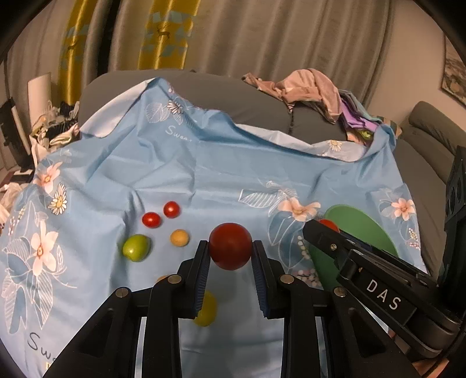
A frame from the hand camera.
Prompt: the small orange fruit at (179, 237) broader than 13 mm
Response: Yep

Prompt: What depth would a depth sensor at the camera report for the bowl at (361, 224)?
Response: Approximately 307 mm

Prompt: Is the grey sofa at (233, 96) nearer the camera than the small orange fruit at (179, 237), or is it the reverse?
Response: The small orange fruit

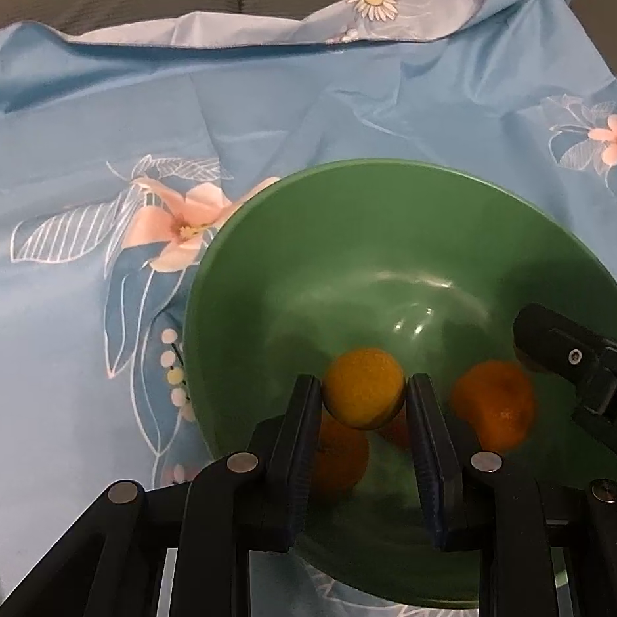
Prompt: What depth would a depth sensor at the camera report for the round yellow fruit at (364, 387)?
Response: Approximately 112 mm

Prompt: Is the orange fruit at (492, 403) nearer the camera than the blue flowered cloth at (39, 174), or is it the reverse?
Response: The orange fruit

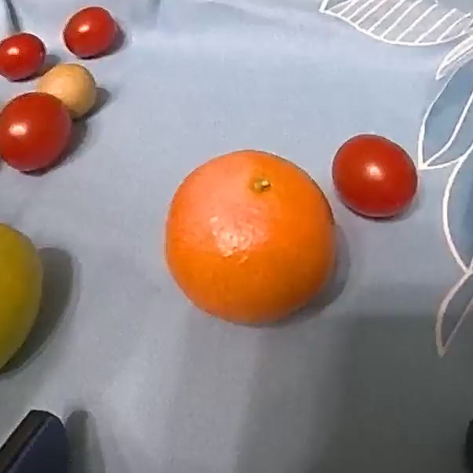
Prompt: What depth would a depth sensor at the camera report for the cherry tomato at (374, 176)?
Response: Approximately 148 mm

